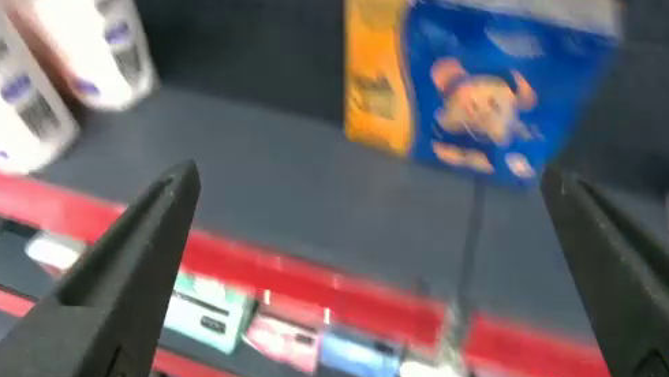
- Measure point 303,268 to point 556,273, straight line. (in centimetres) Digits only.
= 17.1
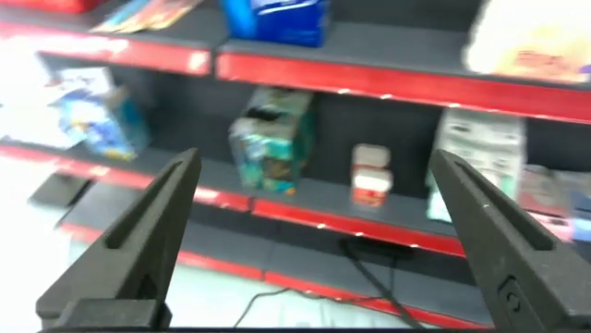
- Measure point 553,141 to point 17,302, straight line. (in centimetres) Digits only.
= 170.3
